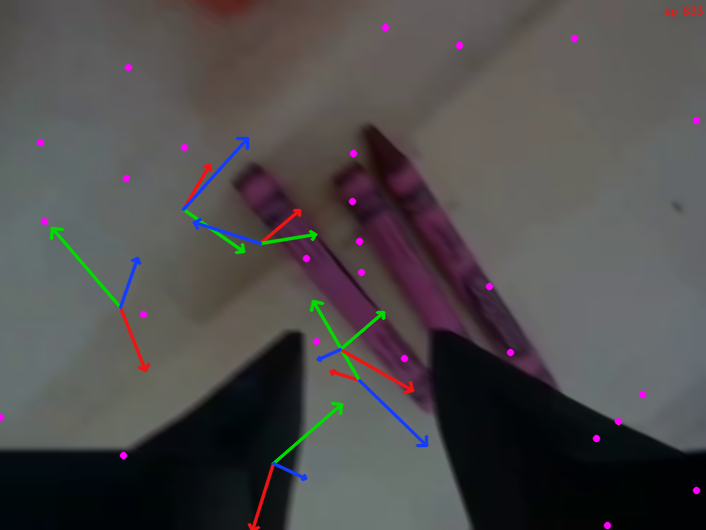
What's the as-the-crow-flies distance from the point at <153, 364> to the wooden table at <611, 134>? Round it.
14 centimetres
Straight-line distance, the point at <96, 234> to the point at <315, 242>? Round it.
5 centimetres
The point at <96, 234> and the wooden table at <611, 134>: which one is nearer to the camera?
the point at <96, 234>
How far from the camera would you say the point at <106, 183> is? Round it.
11 centimetres
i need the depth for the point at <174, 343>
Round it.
12 centimetres
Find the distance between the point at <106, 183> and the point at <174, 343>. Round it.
4 centimetres
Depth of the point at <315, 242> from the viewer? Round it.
12 centimetres
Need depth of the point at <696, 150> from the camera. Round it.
14 centimetres
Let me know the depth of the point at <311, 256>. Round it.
12 centimetres
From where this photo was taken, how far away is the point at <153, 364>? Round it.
12 centimetres
